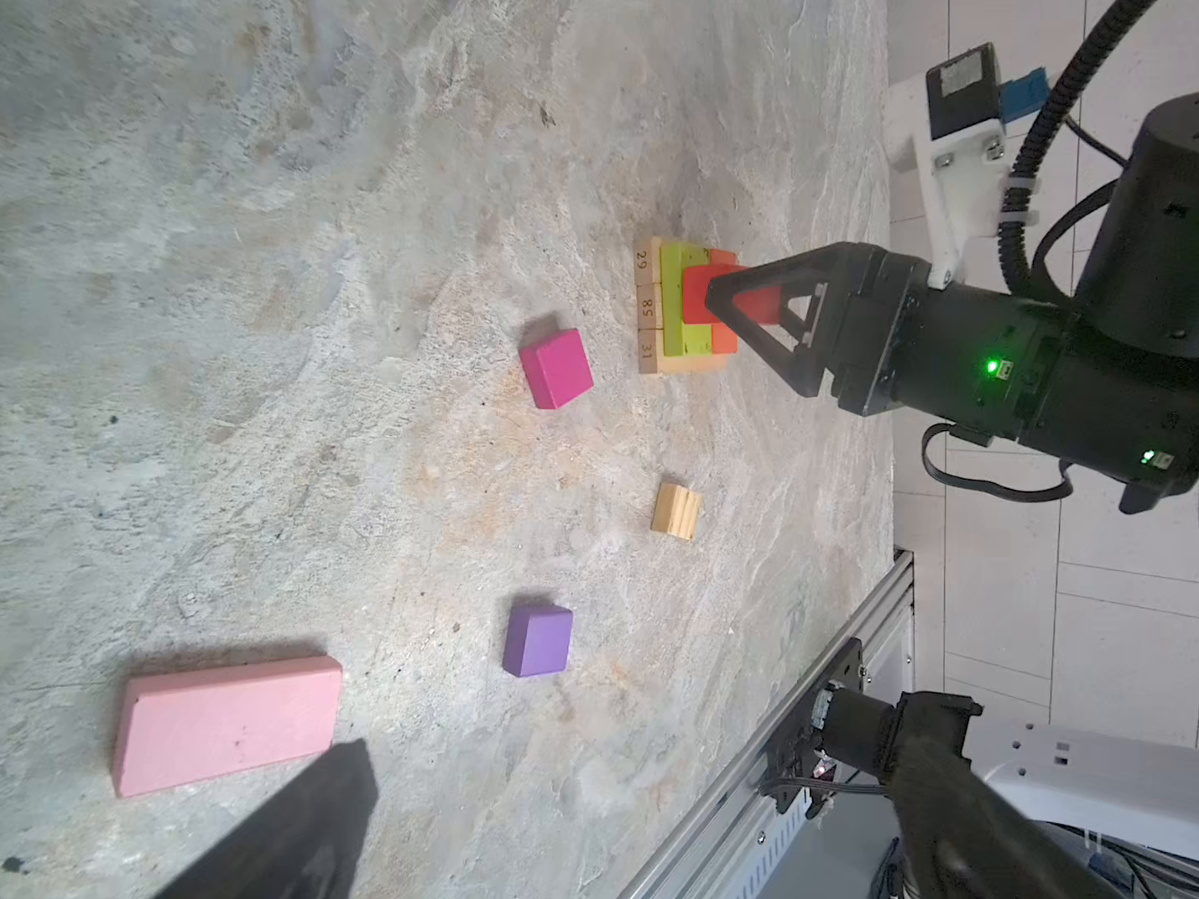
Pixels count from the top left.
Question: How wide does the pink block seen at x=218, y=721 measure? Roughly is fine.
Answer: 0.03m.

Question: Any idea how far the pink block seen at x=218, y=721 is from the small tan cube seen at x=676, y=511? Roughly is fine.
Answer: 0.24m.

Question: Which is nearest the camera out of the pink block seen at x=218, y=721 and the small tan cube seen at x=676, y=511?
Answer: The pink block.

